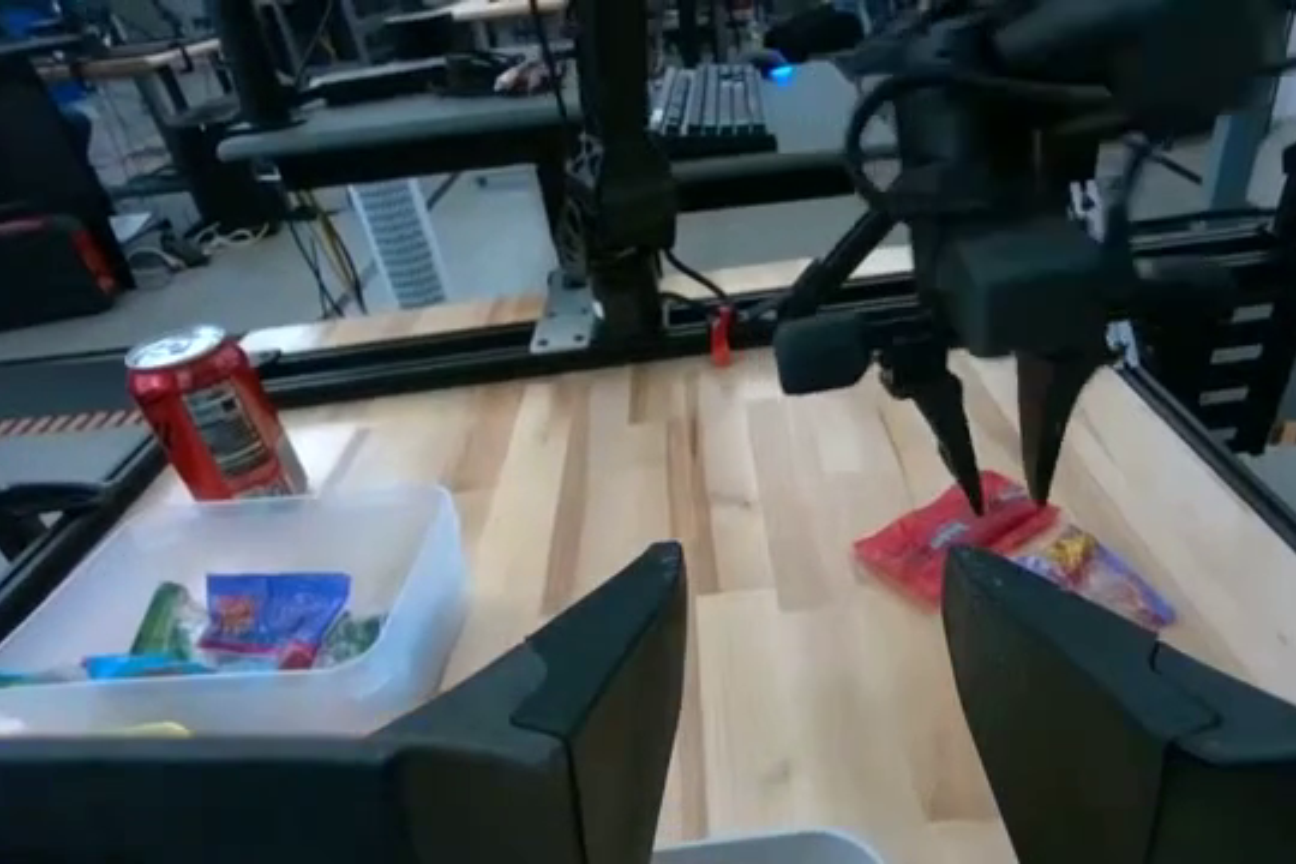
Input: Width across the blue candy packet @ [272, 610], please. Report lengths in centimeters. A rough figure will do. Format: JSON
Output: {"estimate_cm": 4}
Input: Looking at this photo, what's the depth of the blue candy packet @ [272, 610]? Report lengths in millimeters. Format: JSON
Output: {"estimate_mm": 406}
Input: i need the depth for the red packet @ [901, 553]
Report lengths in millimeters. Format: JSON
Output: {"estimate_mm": 435}
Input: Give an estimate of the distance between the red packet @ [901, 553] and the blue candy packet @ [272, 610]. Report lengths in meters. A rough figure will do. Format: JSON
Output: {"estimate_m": 0.34}
